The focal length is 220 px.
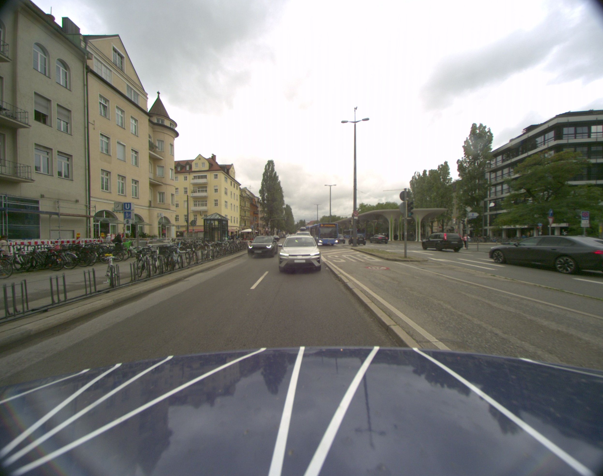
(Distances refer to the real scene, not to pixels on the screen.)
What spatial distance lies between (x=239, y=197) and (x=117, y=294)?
66790 millimetres

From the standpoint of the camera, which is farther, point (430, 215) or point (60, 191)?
point (430, 215)

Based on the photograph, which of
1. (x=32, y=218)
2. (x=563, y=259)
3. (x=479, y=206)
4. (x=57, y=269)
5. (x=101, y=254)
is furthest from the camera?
(x=479, y=206)

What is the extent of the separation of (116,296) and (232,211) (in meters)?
60.2

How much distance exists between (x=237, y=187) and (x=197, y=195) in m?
14.3

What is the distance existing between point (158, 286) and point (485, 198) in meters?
75.0

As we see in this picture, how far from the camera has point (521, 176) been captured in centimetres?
2020

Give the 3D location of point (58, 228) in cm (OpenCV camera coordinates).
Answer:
(-2016, -76, 1837)

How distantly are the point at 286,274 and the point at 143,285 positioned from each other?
4940 millimetres

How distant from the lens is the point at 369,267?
9658 millimetres

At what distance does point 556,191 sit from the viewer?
21.2 meters

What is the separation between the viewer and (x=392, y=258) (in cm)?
1193

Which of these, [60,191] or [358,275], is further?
[60,191]

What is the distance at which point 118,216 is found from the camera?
24.3 m

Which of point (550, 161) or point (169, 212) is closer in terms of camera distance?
point (550, 161)

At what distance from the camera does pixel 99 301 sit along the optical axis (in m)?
5.55

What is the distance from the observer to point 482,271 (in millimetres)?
9057

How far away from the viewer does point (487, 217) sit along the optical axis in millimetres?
51691

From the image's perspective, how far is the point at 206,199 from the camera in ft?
184

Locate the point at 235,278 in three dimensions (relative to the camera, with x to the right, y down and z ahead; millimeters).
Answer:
(-2641, 1599, 8791)

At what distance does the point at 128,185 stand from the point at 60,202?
26.0 ft

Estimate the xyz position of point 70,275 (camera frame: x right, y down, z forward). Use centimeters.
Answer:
(-959, 156, 920)

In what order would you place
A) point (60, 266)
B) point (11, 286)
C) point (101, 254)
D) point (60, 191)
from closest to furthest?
point (11, 286) → point (60, 266) → point (101, 254) → point (60, 191)
